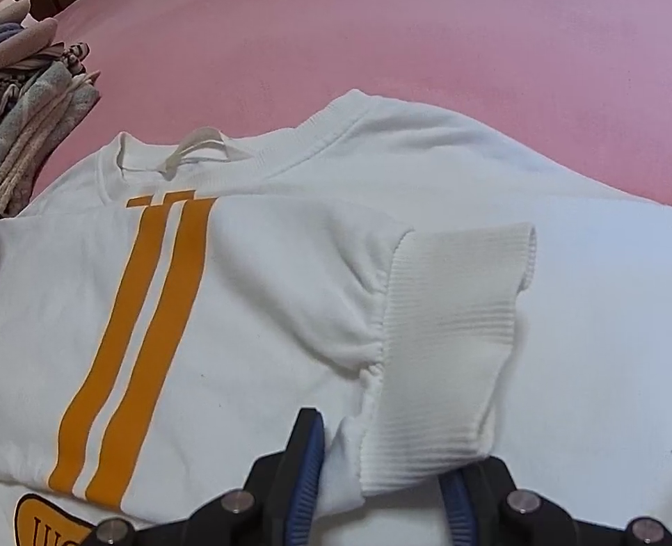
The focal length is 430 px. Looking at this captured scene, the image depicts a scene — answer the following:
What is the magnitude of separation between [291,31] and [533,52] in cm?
21.5

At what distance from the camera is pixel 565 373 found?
11.6 cm

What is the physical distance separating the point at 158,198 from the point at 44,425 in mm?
127

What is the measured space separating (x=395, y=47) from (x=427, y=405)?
26.5 cm

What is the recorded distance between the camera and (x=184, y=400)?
0.141 m

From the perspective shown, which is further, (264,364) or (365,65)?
(365,65)

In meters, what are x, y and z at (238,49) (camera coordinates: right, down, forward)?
(-0.094, -0.209, 0.353)

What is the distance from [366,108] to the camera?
0.691ft

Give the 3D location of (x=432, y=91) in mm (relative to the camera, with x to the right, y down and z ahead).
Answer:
(55, -109, 232)

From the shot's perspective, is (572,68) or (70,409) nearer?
(70,409)

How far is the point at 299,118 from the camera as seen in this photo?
0.246m

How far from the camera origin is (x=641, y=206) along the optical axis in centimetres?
14.5

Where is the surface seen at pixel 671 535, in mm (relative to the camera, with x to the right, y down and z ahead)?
(63, 49, 50)

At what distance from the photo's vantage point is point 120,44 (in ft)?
1.790

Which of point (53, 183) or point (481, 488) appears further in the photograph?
point (53, 183)

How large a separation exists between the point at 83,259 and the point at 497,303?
8.23 inches

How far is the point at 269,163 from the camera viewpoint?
0.679 feet

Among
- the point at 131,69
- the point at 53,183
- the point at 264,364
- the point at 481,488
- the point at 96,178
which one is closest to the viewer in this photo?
the point at 481,488

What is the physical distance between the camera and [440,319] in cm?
12.2

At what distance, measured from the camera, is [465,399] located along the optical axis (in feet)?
0.331

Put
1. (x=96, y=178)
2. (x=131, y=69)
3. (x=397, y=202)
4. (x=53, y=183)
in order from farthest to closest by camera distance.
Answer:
(x=131, y=69) → (x=53, y=183) → (x=96, y=178) → (x=397, y=202)

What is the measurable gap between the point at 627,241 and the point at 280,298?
0.134 metres

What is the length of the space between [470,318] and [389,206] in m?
0.070
